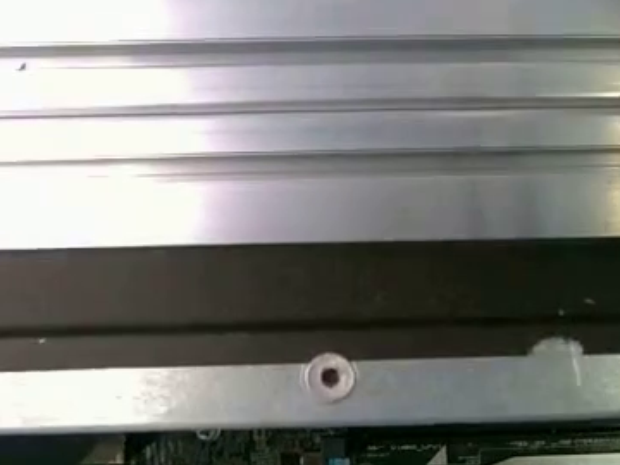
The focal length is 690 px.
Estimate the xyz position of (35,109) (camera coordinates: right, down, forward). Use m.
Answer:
(-0.096, -0.043, 0.257)

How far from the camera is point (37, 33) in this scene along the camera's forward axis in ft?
0.84

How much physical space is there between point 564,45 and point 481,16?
0.03 meters

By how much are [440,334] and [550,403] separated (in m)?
0.01

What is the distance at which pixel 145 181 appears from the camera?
0.841 feet

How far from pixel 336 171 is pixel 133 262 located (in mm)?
185

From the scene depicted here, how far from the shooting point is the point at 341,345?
6.8 centimetres

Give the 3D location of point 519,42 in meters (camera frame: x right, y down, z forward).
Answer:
(0.076, -0.069, 0.243)

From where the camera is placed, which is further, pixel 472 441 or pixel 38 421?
pixel 472 441

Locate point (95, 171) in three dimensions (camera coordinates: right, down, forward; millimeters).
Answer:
(-76, -22, 257)

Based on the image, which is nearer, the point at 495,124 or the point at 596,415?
the point at 596,415

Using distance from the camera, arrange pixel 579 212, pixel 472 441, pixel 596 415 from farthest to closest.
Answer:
pixel 579 212 > pixel 472 441 > pixel 596 415

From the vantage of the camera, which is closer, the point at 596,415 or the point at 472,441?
the point at 596,415

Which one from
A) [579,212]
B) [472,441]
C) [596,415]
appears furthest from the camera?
[579,212]

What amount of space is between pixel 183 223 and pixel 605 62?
164 millimetres

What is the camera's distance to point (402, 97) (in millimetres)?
248

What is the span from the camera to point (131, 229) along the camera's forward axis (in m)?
0.26

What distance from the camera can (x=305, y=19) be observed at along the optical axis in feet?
0.81

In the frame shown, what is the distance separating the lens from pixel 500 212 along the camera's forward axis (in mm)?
246

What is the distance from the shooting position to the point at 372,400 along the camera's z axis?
0.07 m

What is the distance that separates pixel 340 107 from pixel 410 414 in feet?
0.64

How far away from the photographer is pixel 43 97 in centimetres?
25.7
